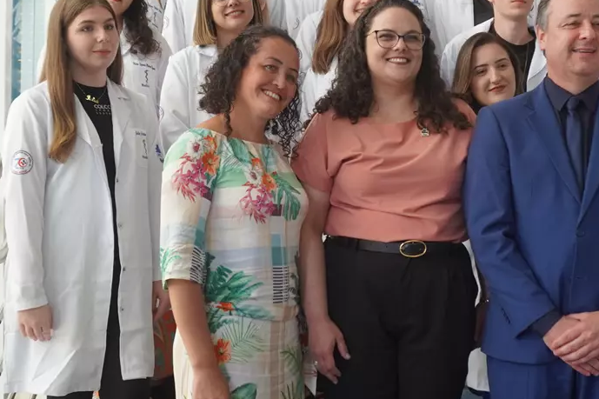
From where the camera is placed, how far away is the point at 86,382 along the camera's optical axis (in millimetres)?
2609

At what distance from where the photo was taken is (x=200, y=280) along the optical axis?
2.10 m

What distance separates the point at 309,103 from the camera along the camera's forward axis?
12.9 ft

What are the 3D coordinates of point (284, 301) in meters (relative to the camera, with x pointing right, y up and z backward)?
(-0.03, -0.25, -2.20)

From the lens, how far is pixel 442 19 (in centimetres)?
428

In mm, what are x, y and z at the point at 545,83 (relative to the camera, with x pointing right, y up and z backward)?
(664, 312, -2386)

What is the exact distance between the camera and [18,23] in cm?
483

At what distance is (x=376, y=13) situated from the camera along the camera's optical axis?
7.77ft

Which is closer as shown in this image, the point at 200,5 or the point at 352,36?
the point at 352,36

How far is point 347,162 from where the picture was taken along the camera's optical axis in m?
2.33

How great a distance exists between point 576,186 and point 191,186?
0.97 meters

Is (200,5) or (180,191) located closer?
(180,191)

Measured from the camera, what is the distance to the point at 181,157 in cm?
215

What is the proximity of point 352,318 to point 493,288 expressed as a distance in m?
0.37

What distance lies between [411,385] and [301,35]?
91.8 inches

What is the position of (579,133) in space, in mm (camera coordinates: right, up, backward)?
(735, 174, -2314)

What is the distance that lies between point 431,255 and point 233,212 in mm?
512

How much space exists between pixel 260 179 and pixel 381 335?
1.62 ft

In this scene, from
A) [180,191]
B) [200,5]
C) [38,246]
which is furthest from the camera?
[200,5]

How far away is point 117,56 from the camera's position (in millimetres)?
2944

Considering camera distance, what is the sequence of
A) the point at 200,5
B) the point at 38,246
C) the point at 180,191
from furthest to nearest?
the point at 200,5 > the point at 38,246 > the point at 180,191

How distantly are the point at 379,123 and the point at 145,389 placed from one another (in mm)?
1057

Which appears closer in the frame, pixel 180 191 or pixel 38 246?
pixel 180 191
